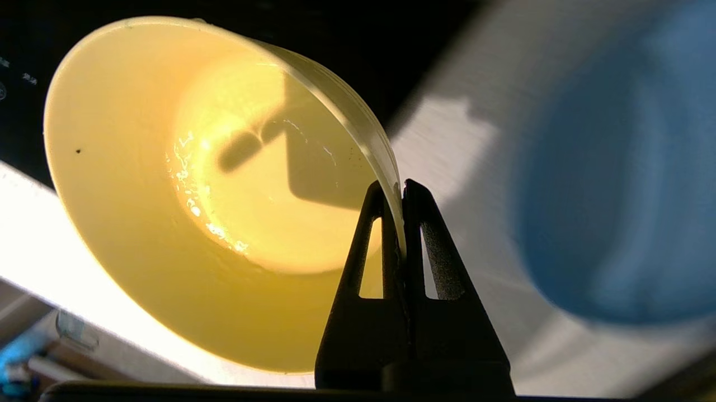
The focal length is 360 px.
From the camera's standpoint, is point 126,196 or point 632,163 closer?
point 126,196

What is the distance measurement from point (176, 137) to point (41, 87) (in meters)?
0.115

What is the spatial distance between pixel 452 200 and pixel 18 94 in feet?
0.812

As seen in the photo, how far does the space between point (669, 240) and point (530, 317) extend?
9.6 cm

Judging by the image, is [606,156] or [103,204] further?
[606,156]

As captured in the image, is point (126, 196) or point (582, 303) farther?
point (582, 303)

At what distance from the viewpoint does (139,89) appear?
126 millimetres

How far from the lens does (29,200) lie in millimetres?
226

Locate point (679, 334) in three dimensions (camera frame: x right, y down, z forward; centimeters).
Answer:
(22.7, 8.8, 25.1)

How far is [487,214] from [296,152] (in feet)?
0.382

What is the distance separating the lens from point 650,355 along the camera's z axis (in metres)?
0.259

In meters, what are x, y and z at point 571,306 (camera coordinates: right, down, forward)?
(0.142, 0.065, 0.236)

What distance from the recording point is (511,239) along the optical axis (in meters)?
0.213

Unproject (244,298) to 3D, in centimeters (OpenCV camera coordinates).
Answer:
(-4.9, 4.0, 15.9)

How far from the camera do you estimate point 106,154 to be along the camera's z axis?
132 millimetres

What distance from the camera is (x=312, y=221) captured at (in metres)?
0.160

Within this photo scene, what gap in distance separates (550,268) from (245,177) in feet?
0.619

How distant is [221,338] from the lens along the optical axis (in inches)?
5.75

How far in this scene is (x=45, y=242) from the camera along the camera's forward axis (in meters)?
0.238

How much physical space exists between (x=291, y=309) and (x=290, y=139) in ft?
0.241

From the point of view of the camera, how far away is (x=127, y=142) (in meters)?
0.137
